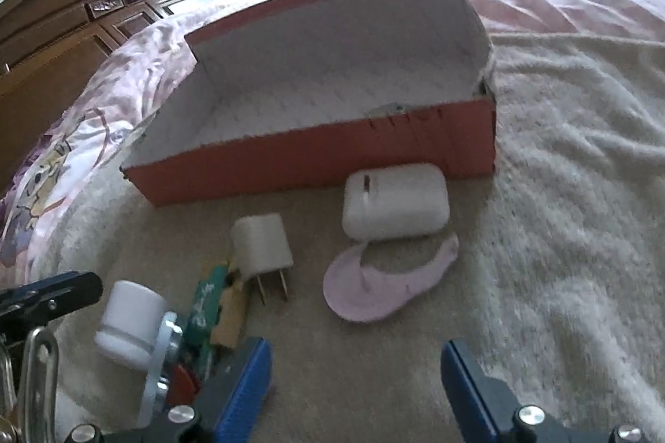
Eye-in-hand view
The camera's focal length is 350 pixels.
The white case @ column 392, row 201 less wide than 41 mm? No.
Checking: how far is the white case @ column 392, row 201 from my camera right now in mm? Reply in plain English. The camera depth at the white case @ column 392, row 201 is 173 mm.
